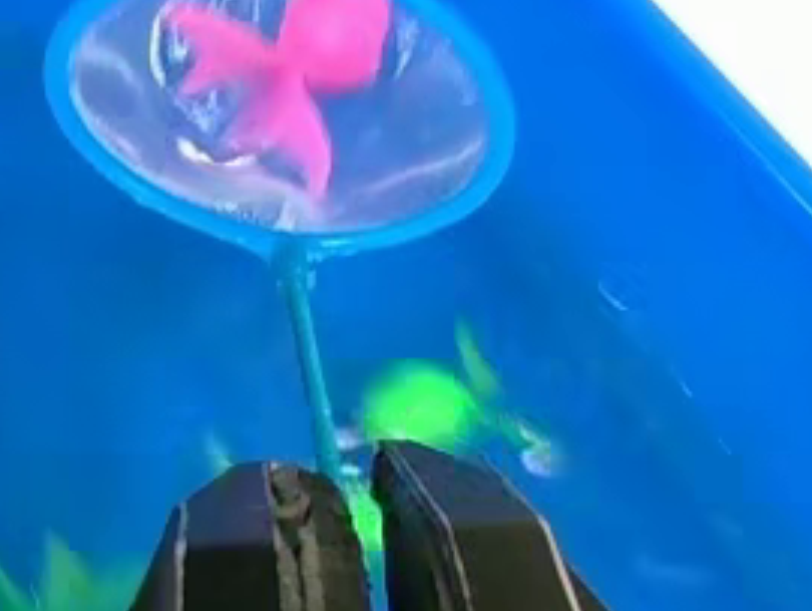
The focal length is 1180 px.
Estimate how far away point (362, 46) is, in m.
0.201
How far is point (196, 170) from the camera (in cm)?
18.8
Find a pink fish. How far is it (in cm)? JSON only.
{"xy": [326, 52], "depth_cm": 20.0}
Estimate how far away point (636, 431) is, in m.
0.258
